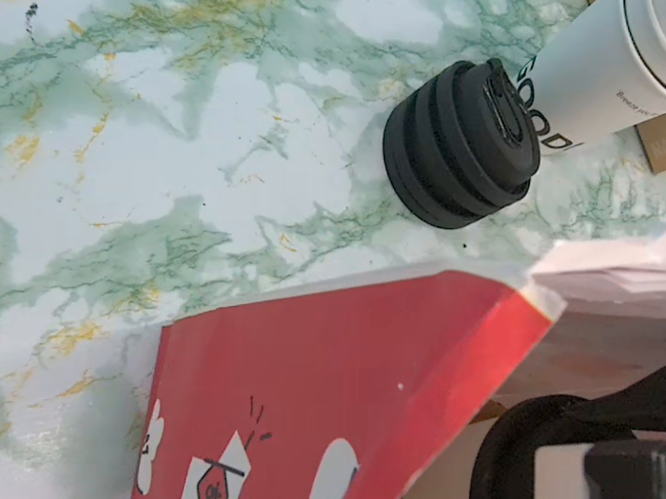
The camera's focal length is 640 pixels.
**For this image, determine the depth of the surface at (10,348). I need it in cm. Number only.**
29.0

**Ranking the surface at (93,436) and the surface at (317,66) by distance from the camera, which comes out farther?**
surface at (317,66)

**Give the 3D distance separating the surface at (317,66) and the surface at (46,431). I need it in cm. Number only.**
25.6

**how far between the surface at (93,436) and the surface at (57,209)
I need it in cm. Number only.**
10.8

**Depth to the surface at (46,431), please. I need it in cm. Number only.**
28.8

